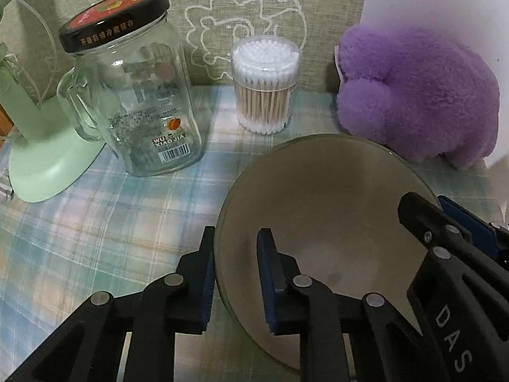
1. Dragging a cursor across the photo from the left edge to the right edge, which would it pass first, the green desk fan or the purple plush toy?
the green desk fan
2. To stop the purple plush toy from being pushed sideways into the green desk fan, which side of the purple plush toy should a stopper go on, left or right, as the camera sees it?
left
